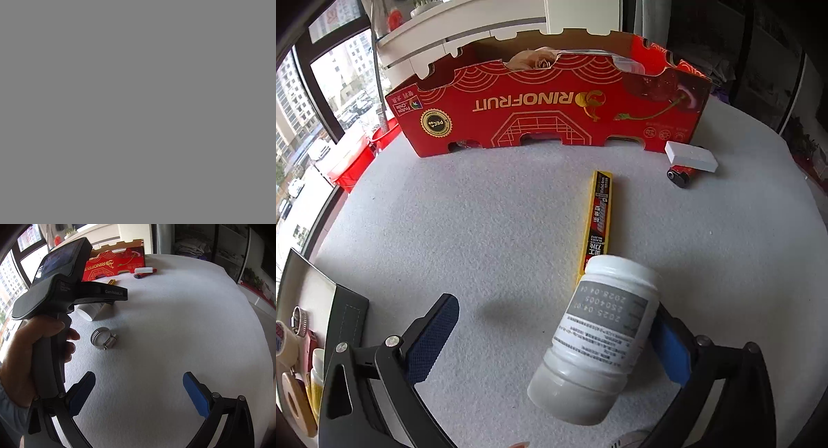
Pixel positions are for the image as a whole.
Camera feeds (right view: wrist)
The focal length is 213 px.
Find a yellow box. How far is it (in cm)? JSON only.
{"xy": [597, 221], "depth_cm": 12.9}
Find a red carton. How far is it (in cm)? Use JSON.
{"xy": [552, 104], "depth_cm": 14.3}
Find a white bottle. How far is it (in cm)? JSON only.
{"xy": [598, 343], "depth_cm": 6.9}
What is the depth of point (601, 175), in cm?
14.8
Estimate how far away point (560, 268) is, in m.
0.125
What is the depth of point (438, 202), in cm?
16.0
